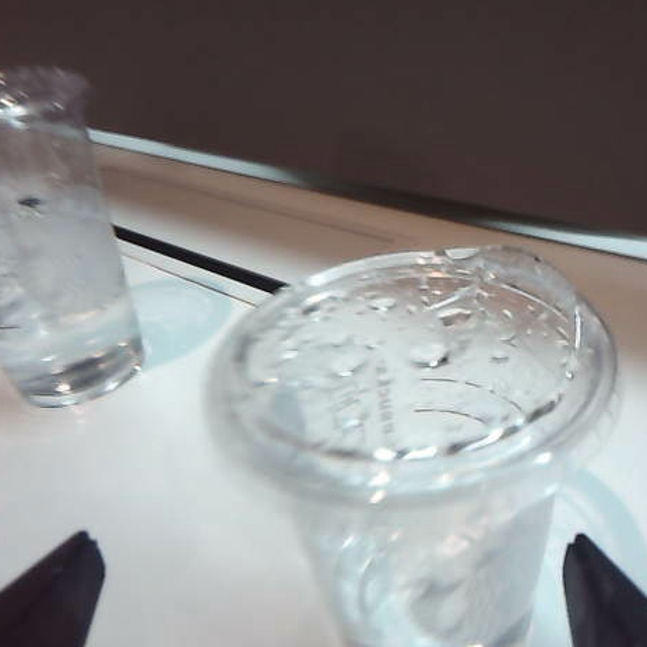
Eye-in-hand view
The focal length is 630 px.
[request] Say the depth of the cup at column 31, row 256.
[reply] About 28.0 cm
[request] How far across, left or right, is the cup at column 31, row 256 from the jaws?
[reply] 15.4 cm left
